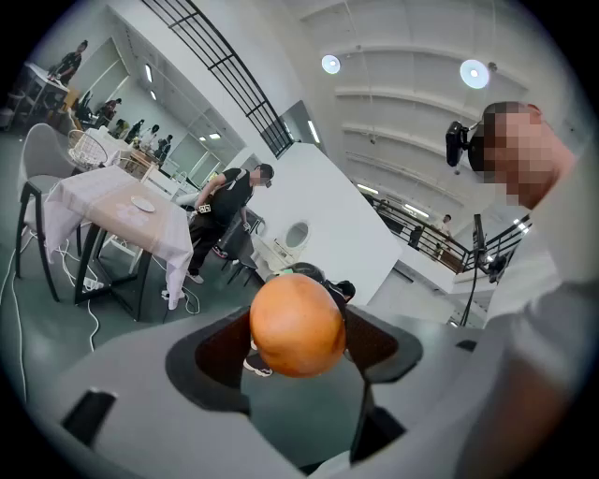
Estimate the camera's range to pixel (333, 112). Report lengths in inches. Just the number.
173.8

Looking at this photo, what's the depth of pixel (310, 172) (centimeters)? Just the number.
335.2

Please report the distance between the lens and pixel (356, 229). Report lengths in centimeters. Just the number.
245.0

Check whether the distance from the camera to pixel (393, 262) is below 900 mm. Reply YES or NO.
NO

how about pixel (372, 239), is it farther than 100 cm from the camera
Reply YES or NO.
YES

